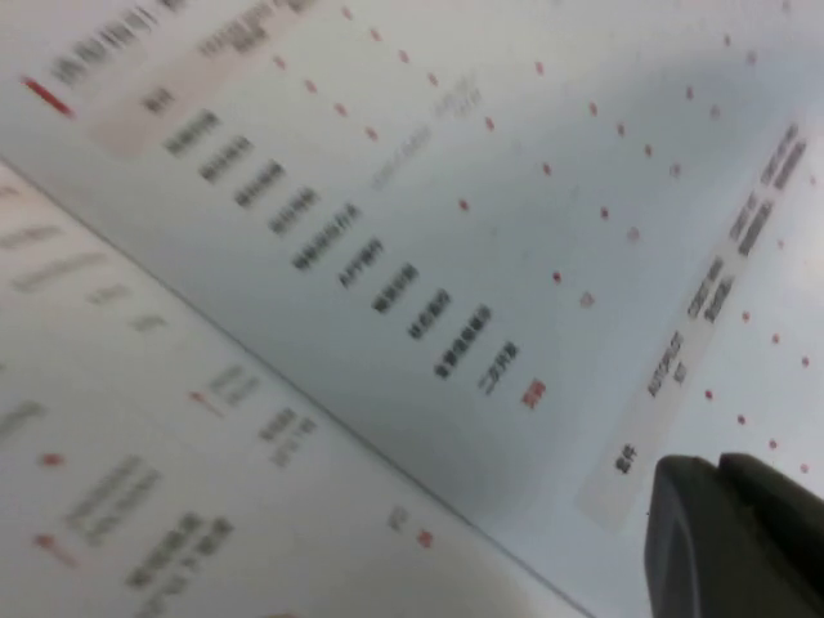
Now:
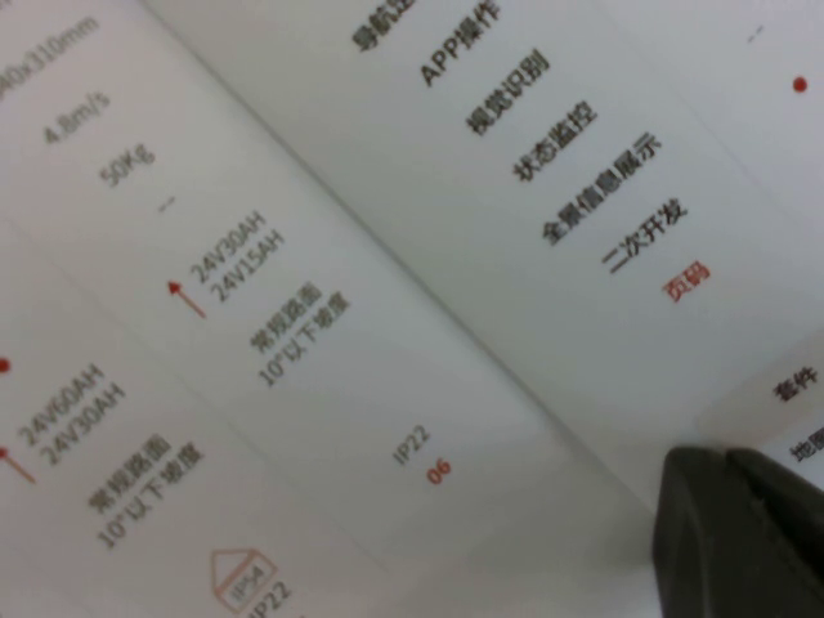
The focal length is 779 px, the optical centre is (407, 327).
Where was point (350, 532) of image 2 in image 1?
out of view
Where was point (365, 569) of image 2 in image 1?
out of view
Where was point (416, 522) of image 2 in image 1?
out of view
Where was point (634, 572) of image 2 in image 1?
out of view
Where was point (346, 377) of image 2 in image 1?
out of view
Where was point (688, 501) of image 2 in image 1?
on the gripper
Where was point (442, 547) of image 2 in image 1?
out of view
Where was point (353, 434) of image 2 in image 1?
out of view
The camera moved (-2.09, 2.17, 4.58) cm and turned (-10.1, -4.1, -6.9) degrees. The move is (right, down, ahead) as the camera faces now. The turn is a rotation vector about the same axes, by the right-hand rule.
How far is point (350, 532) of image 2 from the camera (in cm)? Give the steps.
In image 1: out of view, so can't triangulate
Estimated depth ≈ 11.2 cm
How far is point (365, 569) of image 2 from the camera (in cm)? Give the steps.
In image 1: out of view, so can't triangulate
Estimated depth ≈ 11.2 cm
